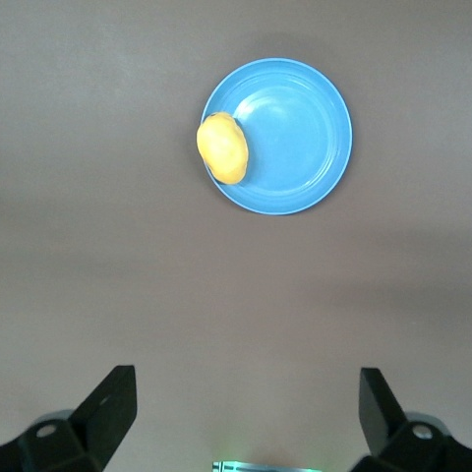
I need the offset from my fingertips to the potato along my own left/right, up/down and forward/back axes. Left 5.2 cm, up 13.3 cm, forward 31.5 cm
